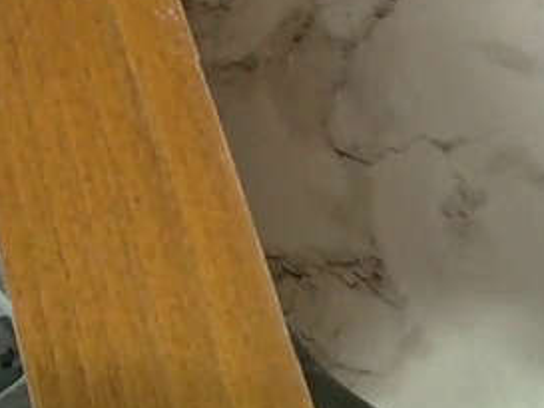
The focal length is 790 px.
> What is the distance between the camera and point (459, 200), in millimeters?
216
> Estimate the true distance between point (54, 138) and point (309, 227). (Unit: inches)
7.7
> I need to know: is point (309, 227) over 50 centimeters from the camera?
no
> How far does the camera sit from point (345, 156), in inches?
10.0
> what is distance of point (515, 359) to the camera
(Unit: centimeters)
20.5
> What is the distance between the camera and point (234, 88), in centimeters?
30.2
